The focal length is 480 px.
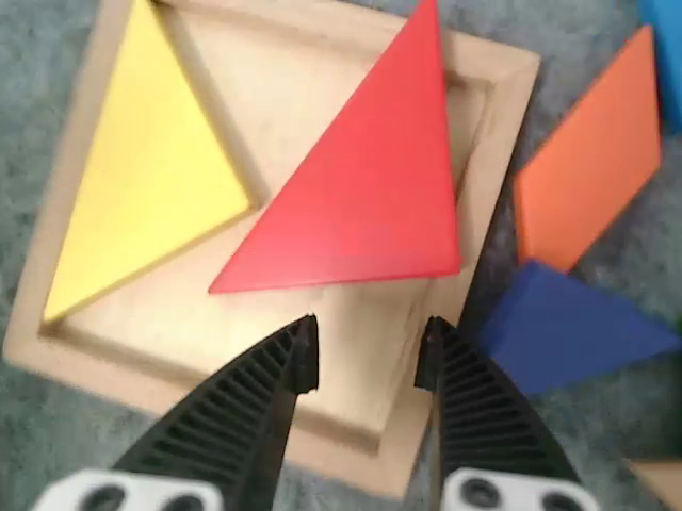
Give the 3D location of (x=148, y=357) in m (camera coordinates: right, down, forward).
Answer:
(-0.055, 0.031, 0.142)

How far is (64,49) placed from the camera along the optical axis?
147 millimetres

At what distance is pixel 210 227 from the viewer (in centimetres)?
13.4

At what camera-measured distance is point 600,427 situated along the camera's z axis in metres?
0.129

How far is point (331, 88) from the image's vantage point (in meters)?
0.131

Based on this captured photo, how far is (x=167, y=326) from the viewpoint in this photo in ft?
0.463

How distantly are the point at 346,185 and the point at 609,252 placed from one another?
7.0 cm

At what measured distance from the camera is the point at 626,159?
118 mm

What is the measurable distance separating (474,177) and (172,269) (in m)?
0.088

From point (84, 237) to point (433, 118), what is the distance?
0.103m

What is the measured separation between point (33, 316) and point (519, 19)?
0.159 metres

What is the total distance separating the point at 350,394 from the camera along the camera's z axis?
0.133 meters

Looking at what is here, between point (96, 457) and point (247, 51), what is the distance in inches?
5.13

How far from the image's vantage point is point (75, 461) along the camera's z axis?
15.2cm

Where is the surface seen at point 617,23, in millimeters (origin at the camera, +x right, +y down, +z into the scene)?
(72, -58, 124)

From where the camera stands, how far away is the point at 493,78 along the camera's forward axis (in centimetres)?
12.0

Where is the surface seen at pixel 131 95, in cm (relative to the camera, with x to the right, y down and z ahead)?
(-5.7, -4.4, 13.7)
